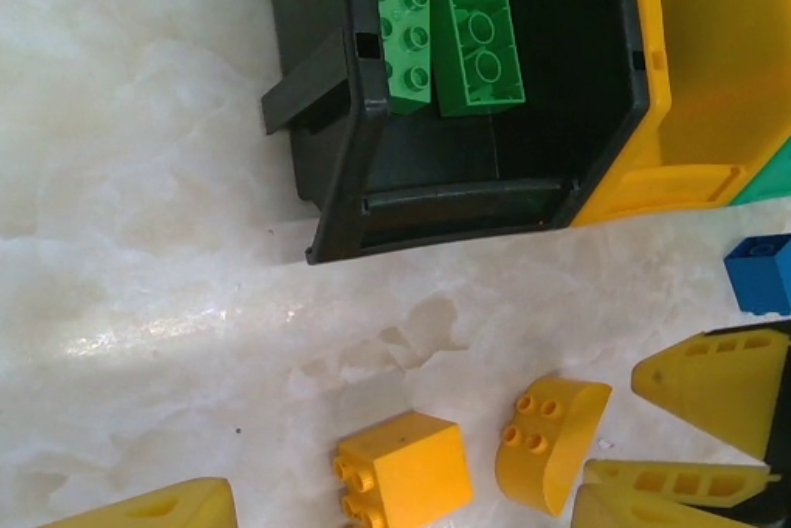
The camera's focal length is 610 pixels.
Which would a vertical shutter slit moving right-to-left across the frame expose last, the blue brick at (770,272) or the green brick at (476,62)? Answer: the green brick
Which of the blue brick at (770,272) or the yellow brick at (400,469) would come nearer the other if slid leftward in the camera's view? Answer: the blue brick
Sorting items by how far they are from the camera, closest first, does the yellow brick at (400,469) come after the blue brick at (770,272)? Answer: no
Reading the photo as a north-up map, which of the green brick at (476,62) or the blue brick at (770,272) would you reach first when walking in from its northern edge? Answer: the green brick
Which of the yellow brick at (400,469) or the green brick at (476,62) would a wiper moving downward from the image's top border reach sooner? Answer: the green brick
